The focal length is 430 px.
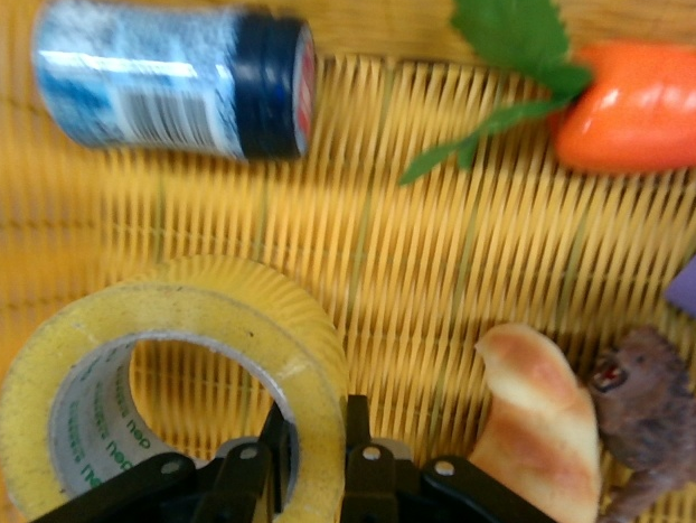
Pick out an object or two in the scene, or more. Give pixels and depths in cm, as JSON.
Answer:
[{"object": "tape", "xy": [181, 332], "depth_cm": 12.5}]

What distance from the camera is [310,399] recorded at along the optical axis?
131 mm

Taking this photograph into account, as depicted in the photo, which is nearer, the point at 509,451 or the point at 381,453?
the point at 381,453

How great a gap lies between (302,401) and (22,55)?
156 mm

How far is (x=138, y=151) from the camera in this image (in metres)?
0.183

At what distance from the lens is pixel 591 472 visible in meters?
0.161

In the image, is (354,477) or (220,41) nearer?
(354,477)

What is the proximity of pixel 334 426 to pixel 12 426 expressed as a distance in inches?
3.86

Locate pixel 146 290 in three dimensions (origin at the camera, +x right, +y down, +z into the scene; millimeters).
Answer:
(-57, 8, 123)

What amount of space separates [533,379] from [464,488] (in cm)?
7.6

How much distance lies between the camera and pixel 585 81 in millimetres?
131

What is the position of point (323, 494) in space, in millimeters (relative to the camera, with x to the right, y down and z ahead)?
(-8, 75, 138)

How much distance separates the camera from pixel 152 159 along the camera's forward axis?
18.4 centimetres

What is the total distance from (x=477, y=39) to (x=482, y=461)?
0.160 meters

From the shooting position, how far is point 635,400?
158mm

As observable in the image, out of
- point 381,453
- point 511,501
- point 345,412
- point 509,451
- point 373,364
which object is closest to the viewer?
point 511,501

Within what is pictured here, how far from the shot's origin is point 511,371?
0.166 metres

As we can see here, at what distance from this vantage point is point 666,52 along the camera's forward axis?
13.5 centimetres
